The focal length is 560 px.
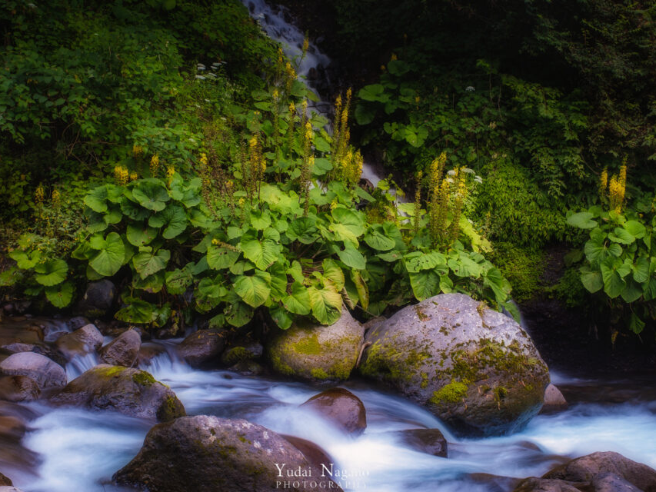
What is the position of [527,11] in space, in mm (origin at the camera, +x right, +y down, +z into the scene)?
(2787, -3266, 7807)

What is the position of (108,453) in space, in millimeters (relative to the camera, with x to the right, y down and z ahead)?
(-1597, 1505, 4028)

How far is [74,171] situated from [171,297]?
2.22 meters

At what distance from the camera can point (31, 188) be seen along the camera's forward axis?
7034 mm

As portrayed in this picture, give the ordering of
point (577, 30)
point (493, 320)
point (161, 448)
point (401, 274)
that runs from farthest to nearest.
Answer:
point (577, 30), point (401, 274), point (493, 320), point (161, 448)

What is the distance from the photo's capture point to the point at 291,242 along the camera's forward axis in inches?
236

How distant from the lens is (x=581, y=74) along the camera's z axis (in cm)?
806

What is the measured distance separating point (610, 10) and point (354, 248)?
5.27 m

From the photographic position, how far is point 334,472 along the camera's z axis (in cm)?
412

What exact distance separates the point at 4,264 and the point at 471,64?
7375 millimetres

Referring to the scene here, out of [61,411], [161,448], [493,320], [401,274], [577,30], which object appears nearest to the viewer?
[161,448]

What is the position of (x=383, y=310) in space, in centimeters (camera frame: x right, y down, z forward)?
(65, 76, 654)

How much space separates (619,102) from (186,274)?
21.1ft

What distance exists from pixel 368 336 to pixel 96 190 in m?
3.32

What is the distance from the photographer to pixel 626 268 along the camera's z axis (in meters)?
6.25

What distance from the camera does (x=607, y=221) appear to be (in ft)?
22.5

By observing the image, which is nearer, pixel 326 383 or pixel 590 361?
pixel 326 383

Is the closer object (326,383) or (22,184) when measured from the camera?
(326,383)

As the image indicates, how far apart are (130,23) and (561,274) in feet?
24.1

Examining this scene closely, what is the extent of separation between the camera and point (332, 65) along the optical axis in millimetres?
10916

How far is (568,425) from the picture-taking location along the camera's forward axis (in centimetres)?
560

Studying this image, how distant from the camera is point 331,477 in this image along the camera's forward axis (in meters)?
4.01
